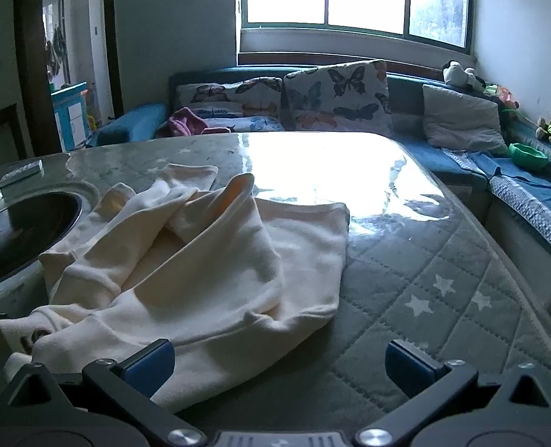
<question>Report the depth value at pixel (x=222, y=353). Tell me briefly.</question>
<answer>Pixel (x=222, y=353) lies at roughly 17.6 centimetres from the camera.</answer>
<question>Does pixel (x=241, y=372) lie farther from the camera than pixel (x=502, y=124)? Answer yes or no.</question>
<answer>no</answer>
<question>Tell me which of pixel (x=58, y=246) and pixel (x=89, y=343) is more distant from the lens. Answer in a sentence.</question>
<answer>In terms of distance to the camera, between pixel (x=58, y=246) and pixel (x=89, y=343) the larger belongs to pixel (x=58, y=246).</answer>
